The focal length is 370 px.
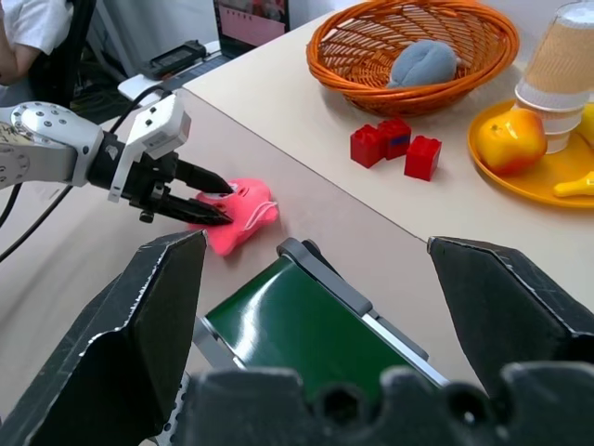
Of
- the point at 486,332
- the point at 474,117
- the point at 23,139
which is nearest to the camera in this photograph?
the point at 486,332

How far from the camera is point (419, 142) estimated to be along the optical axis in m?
0.411

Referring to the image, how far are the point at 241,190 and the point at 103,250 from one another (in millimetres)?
172

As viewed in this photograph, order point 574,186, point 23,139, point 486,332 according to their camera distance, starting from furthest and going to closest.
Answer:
point 574,186
point 23,139
point 486,332

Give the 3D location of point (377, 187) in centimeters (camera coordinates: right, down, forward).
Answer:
(9.7, -3.7, 42.8)

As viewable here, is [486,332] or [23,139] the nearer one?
[486,332]

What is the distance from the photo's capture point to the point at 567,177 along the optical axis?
389mm

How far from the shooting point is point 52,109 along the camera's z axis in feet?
1.042

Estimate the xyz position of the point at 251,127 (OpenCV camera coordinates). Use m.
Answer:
(-0.064, -0.135, 0.542)

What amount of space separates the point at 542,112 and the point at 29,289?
572 millimetres

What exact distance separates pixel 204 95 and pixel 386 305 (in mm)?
480

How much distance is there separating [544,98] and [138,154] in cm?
40.1

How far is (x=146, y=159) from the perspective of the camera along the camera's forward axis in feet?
1.051

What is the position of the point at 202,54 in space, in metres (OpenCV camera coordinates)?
(-0.283, -0.509, 1.130)

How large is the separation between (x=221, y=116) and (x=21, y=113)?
0.991 ft

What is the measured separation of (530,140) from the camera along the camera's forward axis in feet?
1.185

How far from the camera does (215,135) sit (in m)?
0.541

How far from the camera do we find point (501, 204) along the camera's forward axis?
1.266ft

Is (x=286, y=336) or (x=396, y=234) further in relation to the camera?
(x=396, y=234)

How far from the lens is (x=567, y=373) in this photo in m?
0.048

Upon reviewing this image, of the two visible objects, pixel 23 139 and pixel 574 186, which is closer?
pixel 23 139

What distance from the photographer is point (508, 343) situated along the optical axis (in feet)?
0.227

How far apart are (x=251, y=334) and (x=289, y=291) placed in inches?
1.66
